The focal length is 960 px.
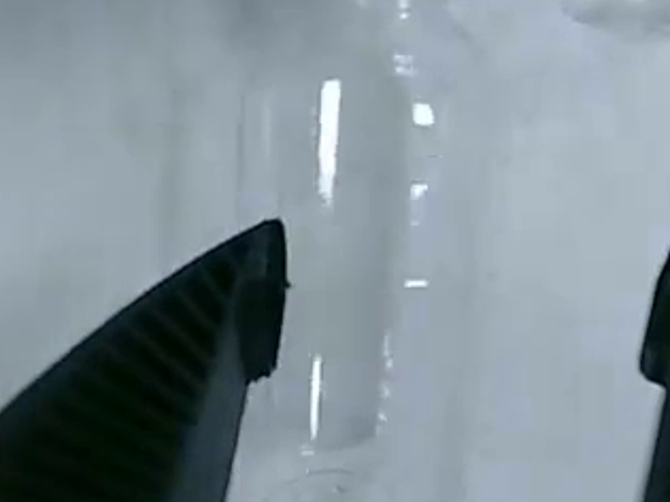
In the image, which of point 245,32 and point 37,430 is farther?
point 245,32

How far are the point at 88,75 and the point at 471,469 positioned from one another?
110 millimetres

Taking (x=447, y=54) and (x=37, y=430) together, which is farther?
(x=447, y=54)

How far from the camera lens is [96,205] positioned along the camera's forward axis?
0.17m

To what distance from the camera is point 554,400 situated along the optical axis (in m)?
0.20

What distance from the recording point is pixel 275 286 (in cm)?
13.3

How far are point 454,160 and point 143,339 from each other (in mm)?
84

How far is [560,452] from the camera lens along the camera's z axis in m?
0.21

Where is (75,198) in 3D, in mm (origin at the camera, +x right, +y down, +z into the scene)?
(-45, -9, 168)

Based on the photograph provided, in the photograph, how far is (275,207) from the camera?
6.88 inches

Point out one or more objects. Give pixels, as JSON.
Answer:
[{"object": "uncapped clear bottle", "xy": [339, 373]}]

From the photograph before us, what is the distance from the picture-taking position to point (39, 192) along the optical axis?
0.17m

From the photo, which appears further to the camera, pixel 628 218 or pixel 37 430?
pixel 628 218

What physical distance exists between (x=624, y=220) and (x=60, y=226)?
0.11 meters

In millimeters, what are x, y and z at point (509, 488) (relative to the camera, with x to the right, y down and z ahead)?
(37, 50, 207)

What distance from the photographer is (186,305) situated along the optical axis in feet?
0.39

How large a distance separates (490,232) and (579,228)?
0.73 inches

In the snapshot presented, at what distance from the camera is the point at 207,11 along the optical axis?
6.31 inches
